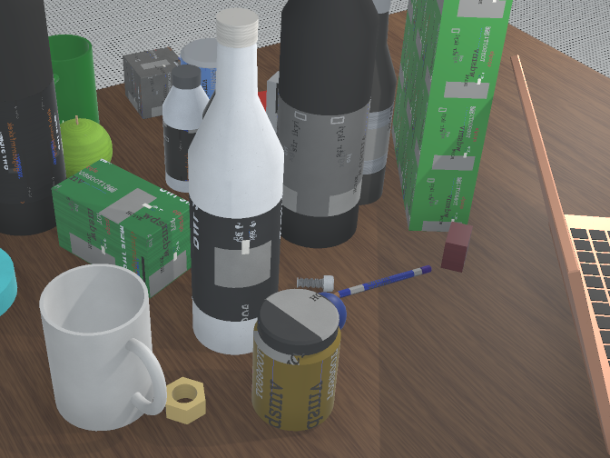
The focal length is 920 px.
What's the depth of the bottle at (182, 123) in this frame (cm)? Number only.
94
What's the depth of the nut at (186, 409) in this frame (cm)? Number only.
73
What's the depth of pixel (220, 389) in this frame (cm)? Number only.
77
